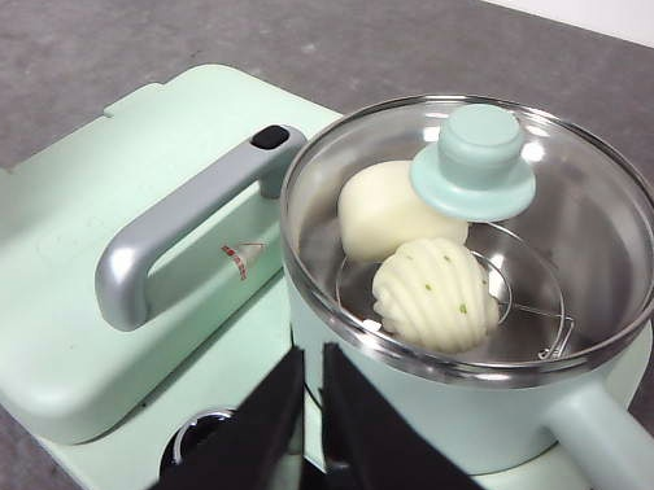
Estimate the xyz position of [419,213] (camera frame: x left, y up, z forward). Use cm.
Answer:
(-4.4, 1.5, 27.6)

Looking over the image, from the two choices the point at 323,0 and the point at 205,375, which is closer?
the point at 205,375

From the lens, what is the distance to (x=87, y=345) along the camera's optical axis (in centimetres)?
26.6

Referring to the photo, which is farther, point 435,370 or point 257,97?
point 257,97

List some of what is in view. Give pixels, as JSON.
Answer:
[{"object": "wire rack", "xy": [528, 306]}]

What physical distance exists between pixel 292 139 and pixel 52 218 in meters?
0.141

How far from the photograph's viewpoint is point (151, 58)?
596 millimetres

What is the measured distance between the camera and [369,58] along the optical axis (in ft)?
1.946

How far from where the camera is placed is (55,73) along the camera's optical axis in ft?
1.895

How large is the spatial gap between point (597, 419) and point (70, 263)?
0.248 metres

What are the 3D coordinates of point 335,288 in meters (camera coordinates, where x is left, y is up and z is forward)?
(-0.004, -0.021, 0.285)

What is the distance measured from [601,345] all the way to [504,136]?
8.0 centimetres

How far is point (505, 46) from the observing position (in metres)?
0.605

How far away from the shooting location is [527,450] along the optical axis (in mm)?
248

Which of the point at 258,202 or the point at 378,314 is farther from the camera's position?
the point at 258,202

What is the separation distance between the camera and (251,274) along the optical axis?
31.0 centimetres

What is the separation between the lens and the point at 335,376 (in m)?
0.105

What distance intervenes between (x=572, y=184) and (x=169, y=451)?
0.724ft
